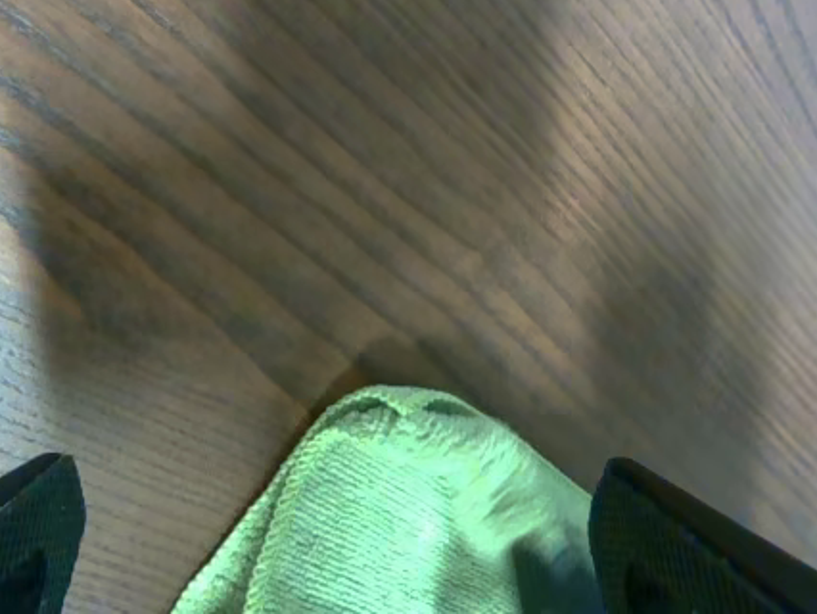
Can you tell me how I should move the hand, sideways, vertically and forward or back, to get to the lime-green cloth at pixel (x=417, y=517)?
Right by 2.6 cm; down by 7.3 cm; forward by 6.1 cm
